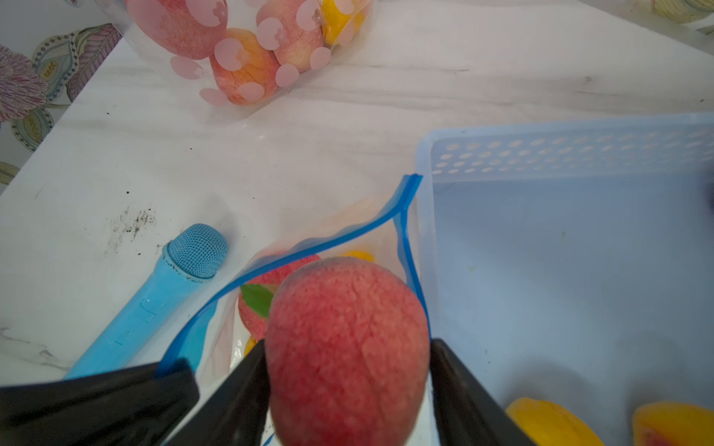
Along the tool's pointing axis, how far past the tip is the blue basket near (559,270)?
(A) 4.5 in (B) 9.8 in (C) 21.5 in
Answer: (A)
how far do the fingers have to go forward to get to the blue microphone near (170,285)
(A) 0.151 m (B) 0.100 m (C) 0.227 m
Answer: (B)
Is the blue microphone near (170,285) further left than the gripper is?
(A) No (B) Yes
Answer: (B)
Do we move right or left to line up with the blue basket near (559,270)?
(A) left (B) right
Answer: (B)
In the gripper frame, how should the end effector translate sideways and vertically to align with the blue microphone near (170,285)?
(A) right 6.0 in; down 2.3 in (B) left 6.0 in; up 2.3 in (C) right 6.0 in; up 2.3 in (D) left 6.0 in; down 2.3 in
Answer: (D)
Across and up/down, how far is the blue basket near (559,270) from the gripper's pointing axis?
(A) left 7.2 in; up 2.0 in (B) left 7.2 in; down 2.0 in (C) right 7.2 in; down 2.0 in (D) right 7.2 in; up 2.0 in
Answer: (C)
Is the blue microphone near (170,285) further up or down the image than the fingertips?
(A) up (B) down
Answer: (A)
